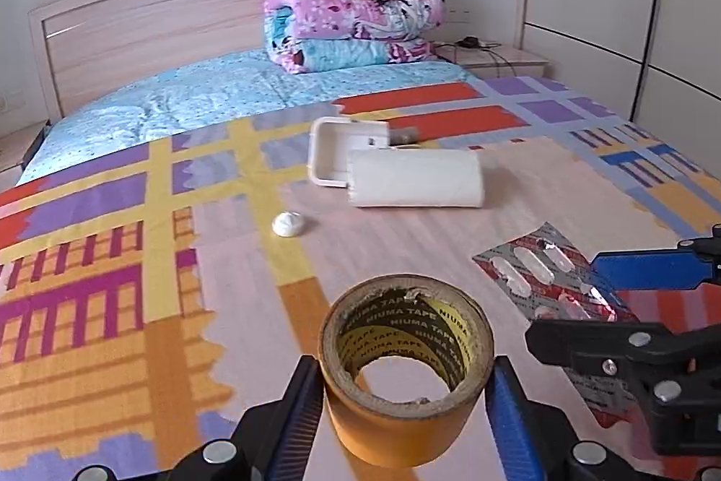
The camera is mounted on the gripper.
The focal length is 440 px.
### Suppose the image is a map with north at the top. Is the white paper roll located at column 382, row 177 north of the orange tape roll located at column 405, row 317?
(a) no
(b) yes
(b)

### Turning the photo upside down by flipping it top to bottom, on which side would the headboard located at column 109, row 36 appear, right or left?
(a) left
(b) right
(a)

